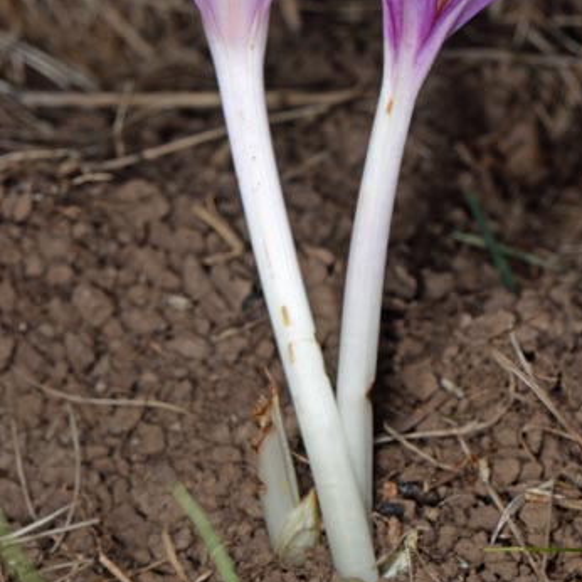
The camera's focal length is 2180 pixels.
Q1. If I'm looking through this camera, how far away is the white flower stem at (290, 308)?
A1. approximately 11.1 inches

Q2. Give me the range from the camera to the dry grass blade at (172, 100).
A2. approximately 15.4 inches

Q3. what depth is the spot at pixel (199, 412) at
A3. approximately 12.7 inches

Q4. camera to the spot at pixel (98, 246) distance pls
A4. approximately 13.7 inches

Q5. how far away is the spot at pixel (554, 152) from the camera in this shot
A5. approximately 15.7 inches

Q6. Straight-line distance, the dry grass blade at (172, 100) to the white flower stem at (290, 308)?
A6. approximately 4.6 inches

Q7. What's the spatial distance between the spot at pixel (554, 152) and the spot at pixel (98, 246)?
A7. approximately 3.7 inches

